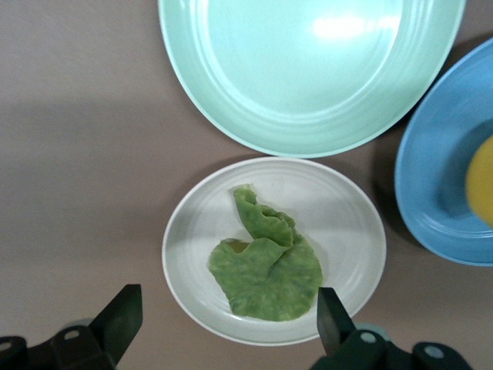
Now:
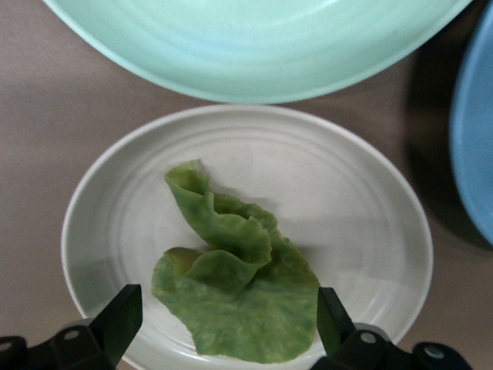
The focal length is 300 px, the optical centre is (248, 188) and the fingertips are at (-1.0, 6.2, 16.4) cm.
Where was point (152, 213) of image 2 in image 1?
[216, 215]
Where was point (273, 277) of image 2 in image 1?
[290, 258]
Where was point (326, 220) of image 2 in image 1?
[325, 224]
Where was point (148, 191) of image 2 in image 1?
[217, 201]
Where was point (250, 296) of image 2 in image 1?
[273, 272]
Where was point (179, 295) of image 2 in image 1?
[227, 270]
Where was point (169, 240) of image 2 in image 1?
[225, 233]
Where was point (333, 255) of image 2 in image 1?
[327, 246]
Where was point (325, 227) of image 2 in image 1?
[323, 228]
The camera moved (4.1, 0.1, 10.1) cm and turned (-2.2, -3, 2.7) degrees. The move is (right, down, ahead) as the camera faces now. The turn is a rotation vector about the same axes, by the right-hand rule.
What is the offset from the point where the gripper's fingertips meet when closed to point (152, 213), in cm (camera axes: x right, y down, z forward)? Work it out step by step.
Same point in image 1: (216, 215)
Lens distortion: small
With the camera's turn undone = (216, 215) rotated by (2.2, 3, -2.7) degrees = (233, 204)
Disparity in x = 233 - 152 = 81 px
Pixels from centre = 233 - 248 = -15 px
Depth = (focal length * move right - pixels from centre * move ahead) / disparity = (300 * 4.1 - (-15) * 10.1) / 81 = (1230 - (-151.5)) / 81 = 1381.5 / 81 = 17.1 cm
Right of the camera = (x - centre x) * depth / focal length = (152 - 248) * 17.1 / 300 = -5.5 cm
Down from the camera = (y - centre y) * depth / focal length = (213 - 188) * 17.1 / 300 = 1.4 cm
From the fingertips = (right, down, depth) - fingertips = (-5.5, 1.4, 17.1) - (-1.0, 6.2, 16.4) = (-4.5, -4.8, 0.7) cm
Would the fingertips close on that exact spot? no
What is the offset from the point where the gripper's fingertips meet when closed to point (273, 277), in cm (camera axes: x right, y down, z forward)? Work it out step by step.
Same point in image 1: (290, 258)
Lens distortion: small
With the camera's turn undone = (290, 258) rotated by (2.2, 3, -2.7) degrees = (309, 244)
Disparity in x = 309 - 273 = 36 px
Pixels from centre = 309 - 248 = 61 px
Depth = (focal length * move right - pixels from centre * move ahead) / disparity = (300 * 4.1 - 61 * 10.1) / 36 = (1230 - 616.1) / 36 = 613.9 / 36 = 17.1 cm
Right of the camera = (x - centre x) * depth / focal length = (273 - 248) * 17.1 / 300 = 1.4 cm
Down from the camera = (y - centre y) * depth / focal length = (277 - 188) * 17.1 / 300 = 5.1 cm
From the fingertips = (right, down, depth) - fingertips = (1.4, 5.1, 17.1) - (-1.0, 6.2, 16.4) = (2.4, -1.1, 0.7) cm
Would the fingertips close on that exact spot? maybe
